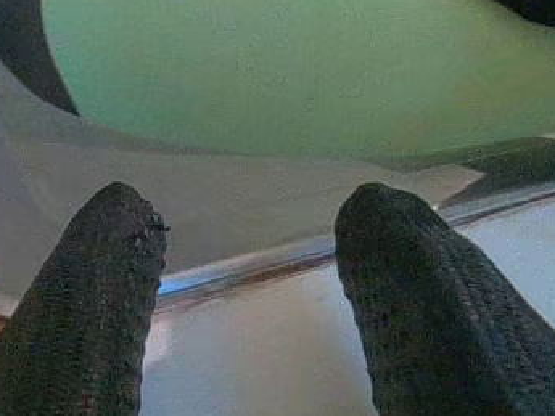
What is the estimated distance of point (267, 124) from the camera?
0.24 meters

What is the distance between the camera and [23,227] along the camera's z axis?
139 millimetres

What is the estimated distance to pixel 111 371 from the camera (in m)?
0.07

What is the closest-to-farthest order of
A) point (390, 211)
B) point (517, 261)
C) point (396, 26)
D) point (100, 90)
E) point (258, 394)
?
point (390, 211)
point (258, 394)
point (517, 261)
point (396, 26)
point (100, 90)

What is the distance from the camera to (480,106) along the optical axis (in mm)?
214

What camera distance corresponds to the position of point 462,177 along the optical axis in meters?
0.18

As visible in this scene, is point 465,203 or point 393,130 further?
point 393,130

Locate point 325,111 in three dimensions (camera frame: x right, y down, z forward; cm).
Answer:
(1.7, -3.4, 23.3)

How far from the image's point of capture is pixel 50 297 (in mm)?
70

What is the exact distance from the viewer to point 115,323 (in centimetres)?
6.9

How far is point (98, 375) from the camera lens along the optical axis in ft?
0.21

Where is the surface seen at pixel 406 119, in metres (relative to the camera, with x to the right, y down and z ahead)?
(0.042, -0.030, 0.222)

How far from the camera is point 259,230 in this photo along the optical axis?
0.489 feet

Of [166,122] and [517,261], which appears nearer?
[517,261]

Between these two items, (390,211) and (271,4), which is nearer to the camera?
(390,211)

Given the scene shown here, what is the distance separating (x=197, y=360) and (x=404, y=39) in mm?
142

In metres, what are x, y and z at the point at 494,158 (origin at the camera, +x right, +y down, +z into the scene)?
(0.062, -0.014, 0.195)

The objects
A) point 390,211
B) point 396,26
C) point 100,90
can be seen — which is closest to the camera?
point 390,211

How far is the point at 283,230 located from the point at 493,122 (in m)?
0.10

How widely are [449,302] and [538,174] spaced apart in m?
0.13

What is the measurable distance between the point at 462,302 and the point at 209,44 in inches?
7.45

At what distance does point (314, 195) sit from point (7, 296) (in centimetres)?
7.9

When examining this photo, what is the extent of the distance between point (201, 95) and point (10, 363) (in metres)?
0.20
